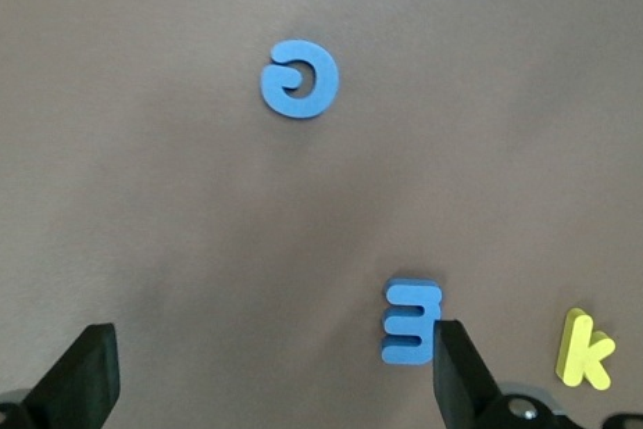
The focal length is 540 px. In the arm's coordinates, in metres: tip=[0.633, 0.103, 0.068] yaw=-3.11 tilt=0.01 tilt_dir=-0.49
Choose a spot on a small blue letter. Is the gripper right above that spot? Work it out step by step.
Small blue letter: at (278, 81)
Where the gripper would land: (285, 255)
Gap right in the picture ≈ -0.001 m
Gap up in the picture ≈ 0.075 m
Picture right, in the arm's axes = (cos(yaw), sin(yaw)) = (cos(-3.11), sin(-3.11)) = (-1.000, -0.032)
Picture up, in the arm's axes = (-sin(yaw), cos(yaw)) = (0.032, -1.000)
Move = gap right × picture right + gap up × picture up = -0.001 × (-1.000, -0.032) + 0.075 × (0.032, -1.000) = (0.003, -0.075) m
New position = tip + move = (0.633, 0.103) + (0.003, -0.075) = (0.636, 0.028) m
Distance to move = √(0.003² + (-0.075)²) = 0.075 m
Lined up (within 0.02 m)? 0.075 ≥ 0.02, so no
